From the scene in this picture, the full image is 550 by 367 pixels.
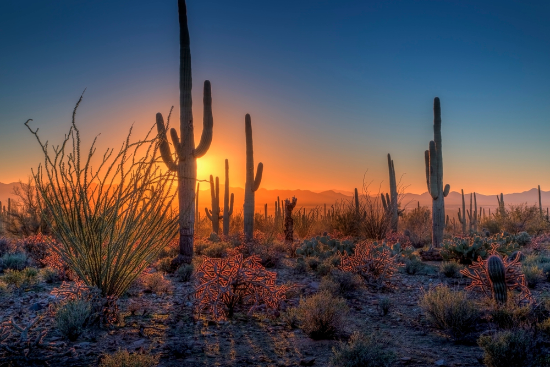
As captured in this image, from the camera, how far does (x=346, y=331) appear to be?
5109 millimetres

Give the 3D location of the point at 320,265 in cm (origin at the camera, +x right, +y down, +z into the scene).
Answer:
(108, 194, 903)

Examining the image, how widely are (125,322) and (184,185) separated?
4.88m

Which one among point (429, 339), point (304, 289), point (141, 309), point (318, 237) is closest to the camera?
point (429, 339)

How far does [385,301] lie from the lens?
6.18 m

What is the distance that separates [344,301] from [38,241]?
9.31 m

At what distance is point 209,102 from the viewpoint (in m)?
10.9

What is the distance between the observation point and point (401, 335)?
5000mm

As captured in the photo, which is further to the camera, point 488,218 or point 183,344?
point 488,218

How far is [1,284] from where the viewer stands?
6.88 metres

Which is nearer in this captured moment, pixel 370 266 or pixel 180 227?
pixel 370 266

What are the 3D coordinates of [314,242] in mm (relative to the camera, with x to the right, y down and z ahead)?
(1148, 1718, 11125)

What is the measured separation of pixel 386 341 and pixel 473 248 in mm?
6510

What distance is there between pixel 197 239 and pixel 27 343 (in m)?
10.4

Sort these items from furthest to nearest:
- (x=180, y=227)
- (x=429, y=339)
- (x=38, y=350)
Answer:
(x=180, y=227)
(x=429, y=339)
(x=38, y=350)

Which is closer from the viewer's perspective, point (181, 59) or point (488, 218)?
point (181, 59)

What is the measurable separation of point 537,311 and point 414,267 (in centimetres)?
442

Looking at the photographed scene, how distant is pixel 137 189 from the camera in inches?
218

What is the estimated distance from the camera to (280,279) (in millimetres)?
8664

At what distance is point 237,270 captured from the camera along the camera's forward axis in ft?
19.0

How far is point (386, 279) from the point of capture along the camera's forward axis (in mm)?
8125

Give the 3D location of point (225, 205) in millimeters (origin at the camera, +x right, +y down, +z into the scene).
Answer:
(-2544, 1125, 19484)

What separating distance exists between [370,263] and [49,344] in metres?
5.92
